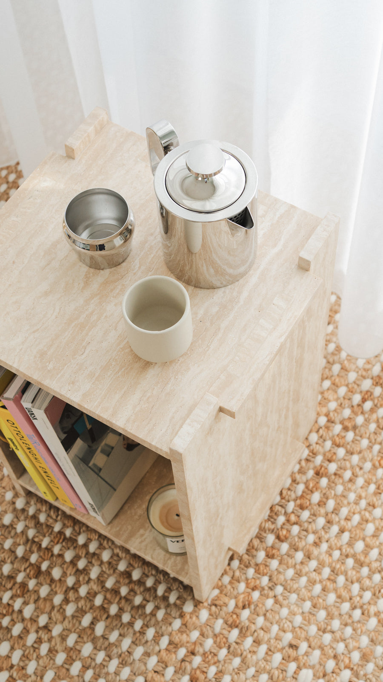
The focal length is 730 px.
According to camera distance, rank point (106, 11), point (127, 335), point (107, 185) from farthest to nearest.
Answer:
point (106, 11) → point (107, 185) → point (127, 335)

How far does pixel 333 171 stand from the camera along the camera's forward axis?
1139mm

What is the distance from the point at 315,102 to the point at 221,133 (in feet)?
0.67

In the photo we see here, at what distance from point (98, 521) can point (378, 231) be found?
605 mm

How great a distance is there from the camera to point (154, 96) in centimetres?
121

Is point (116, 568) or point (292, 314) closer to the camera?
point (292, 314)

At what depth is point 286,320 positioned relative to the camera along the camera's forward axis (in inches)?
32.5

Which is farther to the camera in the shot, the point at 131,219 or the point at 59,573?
the point at 59,573

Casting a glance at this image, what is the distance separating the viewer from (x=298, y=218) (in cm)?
91

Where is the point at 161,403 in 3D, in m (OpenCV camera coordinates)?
(-0.03, 0.07, 0.79)

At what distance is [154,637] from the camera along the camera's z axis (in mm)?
1094

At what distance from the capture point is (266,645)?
108 centimetres

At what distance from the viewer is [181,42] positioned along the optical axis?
1.09 metres

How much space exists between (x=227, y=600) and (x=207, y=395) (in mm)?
493

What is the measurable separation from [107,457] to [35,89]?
687 millimetres

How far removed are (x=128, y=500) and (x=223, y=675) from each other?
0.29 metres

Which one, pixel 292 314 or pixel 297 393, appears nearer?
pixel 292 314

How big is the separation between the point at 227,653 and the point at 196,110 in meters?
0.84

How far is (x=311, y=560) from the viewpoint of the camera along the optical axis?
3.74 ft

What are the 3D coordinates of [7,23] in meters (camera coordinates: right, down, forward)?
(-0.30, -0.52, 1.20)

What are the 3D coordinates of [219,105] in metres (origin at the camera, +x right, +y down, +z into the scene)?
(0.04, -0.38, 1.17)

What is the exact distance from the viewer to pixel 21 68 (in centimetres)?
126

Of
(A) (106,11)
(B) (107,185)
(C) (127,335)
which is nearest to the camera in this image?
(C) (127,335)
